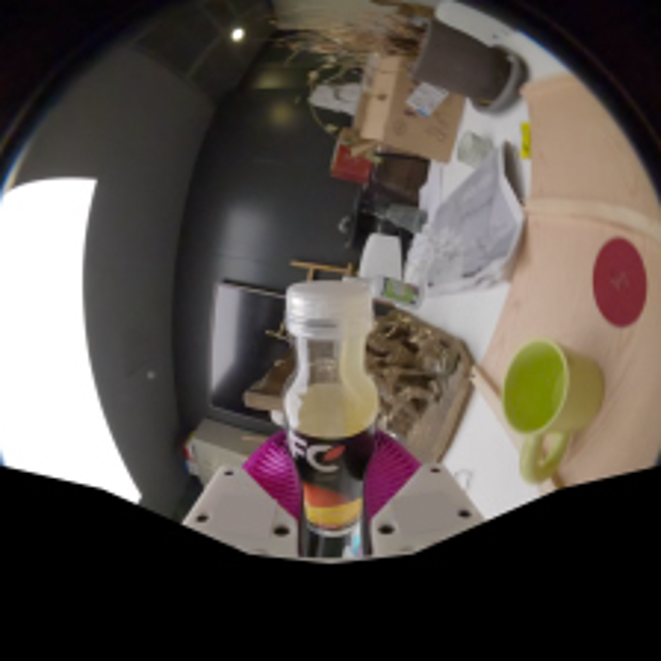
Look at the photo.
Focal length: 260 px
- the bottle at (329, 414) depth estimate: 0.3 ft
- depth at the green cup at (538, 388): 0.6 ft
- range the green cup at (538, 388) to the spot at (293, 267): 7.6 ft
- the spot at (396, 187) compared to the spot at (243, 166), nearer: the spot at (396, 187)
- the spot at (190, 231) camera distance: 7.5 ft
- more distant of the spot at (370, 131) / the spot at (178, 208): the spot at (178, 208)
